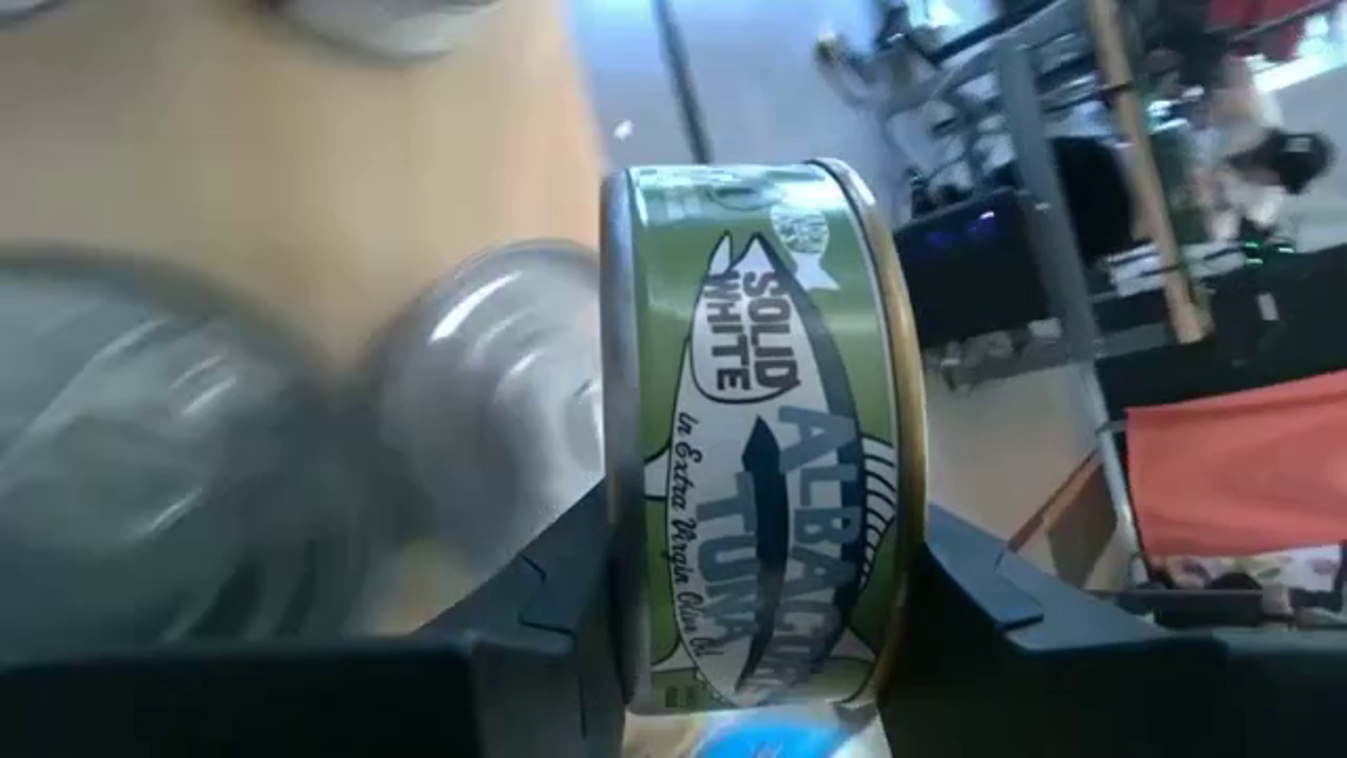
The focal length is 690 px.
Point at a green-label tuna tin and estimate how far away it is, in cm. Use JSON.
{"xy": [765, 422], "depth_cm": 7.3}
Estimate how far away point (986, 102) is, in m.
2.96
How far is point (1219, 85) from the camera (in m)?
2.75
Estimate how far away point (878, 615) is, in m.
0.08
